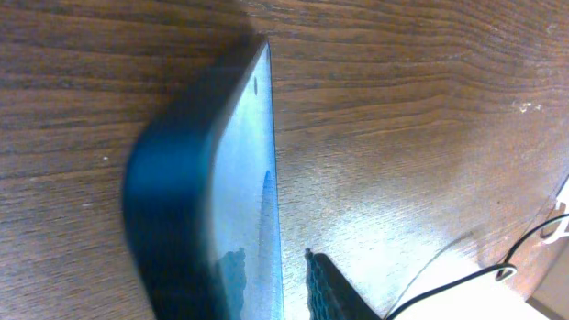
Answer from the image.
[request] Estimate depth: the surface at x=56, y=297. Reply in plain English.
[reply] The surface at x=56, y=297 sits about 0.091 m away.
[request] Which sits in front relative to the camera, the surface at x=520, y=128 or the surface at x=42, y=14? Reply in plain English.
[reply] Pretty sure it's the surface at x=42, y=14.
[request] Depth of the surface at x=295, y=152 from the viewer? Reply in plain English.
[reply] I'd say 0.119 m.
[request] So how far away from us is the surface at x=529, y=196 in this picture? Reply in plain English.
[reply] That's 0.335 m.
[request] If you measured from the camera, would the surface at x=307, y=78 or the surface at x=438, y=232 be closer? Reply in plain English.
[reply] That would be the surface at x=307, y=78.
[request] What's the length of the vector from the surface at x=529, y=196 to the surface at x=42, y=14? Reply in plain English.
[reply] Roughly 0.434 m in a straight line.
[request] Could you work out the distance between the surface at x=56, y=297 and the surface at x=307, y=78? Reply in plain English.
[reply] My estimate is 0.108 m.
